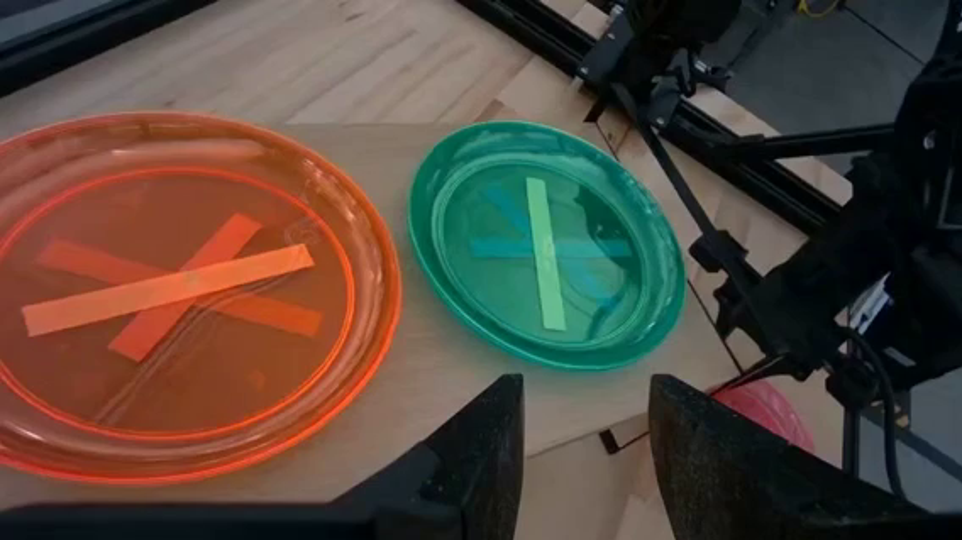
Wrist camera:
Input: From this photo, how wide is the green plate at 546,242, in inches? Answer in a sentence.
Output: To fit around the green plate at 546,242, the fingers should spread 6.0 in.
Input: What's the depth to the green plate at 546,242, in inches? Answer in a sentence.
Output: The green plate at 546,242 lies at roughly 11.9 in from the camera.
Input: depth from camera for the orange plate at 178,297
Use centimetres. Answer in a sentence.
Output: Relative to the camera, the orange plate at 178,297 sits at a depth of 20.9 cm.
